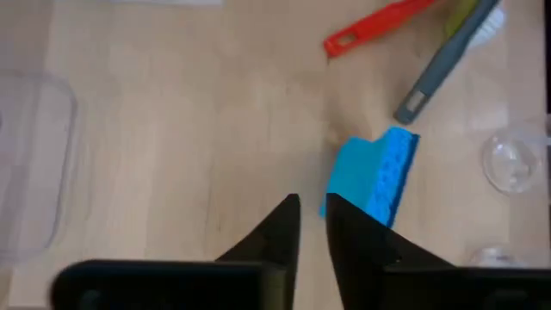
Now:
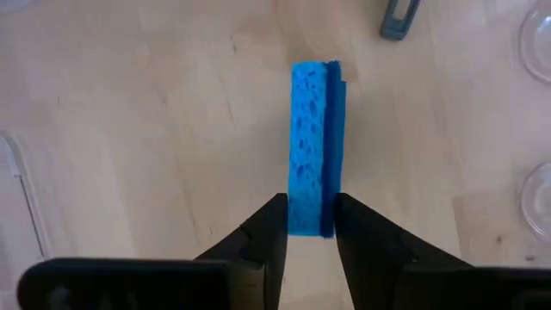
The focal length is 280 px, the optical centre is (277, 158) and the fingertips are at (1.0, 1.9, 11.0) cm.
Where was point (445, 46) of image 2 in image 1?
[436, 139]
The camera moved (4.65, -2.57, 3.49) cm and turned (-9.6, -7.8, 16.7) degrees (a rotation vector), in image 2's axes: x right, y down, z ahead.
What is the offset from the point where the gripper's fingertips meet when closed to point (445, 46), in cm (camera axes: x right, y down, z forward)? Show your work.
Match in image 1: (436, 139)
Lens distortion: small
With the camera's turn undone = (436, 139) rotated by (9.6, 7.8, -16.7) degrees = (477, 29)
Disparity in x = 477 − 445 = 32 px
Pixels from centre = 477 − 277 = 200 px
Depth = (focal length × move right − pixels from centre × move ahead) ÷ disparity = (280 × 4.65 − 200 × 3.49) ÷ 32 = (1302 − 698) ÷ 32 = 604 ÷ 32 = 18.9 cm
Right of the camera ≈ 11.5 cm
Down from the camera ≈ -7.7 cm
From the fingertips = (right, down, depth) − fingertips = (11.5, -7.7, 18.9) − (1.0, 1.9, 11.0) = (10.5, -9.6, 7.9) cm
Between the fingers? no
